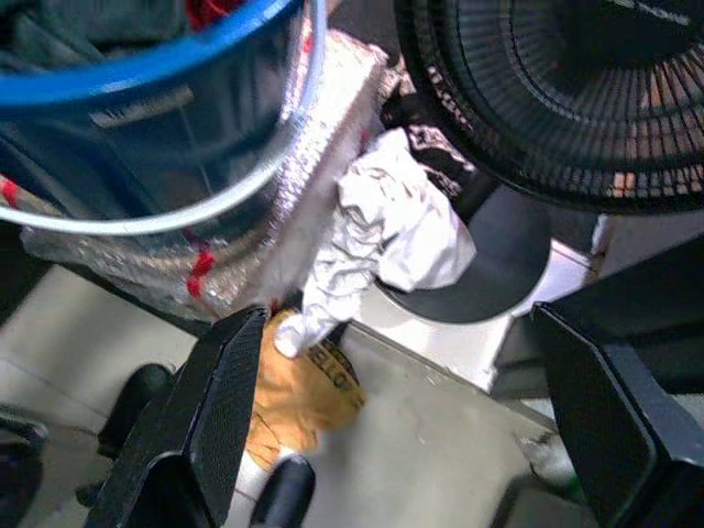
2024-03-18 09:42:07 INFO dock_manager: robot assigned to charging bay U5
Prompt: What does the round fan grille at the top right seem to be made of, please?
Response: Dark plastic or metal

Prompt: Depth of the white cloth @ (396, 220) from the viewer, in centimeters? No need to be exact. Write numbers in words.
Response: Fifty-nine centimetres.

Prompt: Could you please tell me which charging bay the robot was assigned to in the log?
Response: The robot was assigned to charging bay U5.

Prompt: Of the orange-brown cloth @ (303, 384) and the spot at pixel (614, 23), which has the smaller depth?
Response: The spot at pixel (614, 23).

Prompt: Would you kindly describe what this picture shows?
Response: A gripper's two dark jaws are seen over a cluttered floor area with crumpled fabric, a tub holding clothes, a wrapped package and a fan.

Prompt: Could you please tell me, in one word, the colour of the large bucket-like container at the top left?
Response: Blue

